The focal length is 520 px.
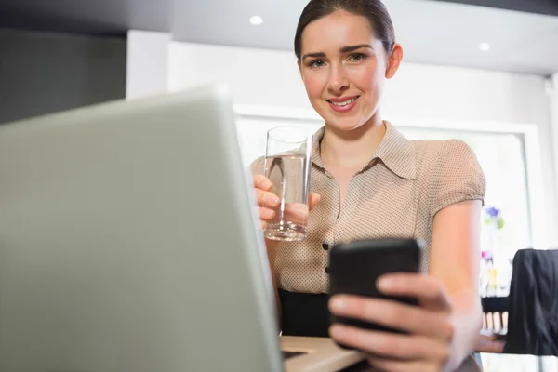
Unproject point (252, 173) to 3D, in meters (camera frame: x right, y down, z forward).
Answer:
(-0.06, -0.03, 1.25)

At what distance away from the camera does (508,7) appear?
10.6 ft

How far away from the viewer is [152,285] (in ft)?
1.40

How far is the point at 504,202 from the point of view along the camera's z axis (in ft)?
13.4

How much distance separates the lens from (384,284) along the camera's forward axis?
470 millimetres

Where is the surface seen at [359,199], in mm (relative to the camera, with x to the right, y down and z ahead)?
(168, 28, 1092)

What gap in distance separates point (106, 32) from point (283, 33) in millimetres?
1152

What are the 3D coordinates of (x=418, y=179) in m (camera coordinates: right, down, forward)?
(0.28, -0.01, 1.06)

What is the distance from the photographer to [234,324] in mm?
403

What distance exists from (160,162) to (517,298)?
2.15 m

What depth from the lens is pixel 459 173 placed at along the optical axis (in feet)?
3.21

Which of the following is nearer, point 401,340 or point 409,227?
point 401,340

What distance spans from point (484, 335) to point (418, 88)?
2.14m

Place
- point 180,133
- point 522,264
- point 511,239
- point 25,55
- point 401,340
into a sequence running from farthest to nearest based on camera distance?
1. point 511,239
2. point 25,55
3. point 522,264
4. point 401,340
5. point 180,133

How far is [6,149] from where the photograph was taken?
47 cm

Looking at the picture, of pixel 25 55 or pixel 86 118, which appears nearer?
pixel 86 118

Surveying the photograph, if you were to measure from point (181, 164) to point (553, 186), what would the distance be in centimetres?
427

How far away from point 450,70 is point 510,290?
2233 millimetres

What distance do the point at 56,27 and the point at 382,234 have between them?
3.05m

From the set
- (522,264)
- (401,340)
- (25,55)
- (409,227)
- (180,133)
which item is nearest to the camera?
(180,133)

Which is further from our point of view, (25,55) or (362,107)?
(25,55)

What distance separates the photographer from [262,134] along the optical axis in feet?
12.6

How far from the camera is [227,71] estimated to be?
11.9 feet
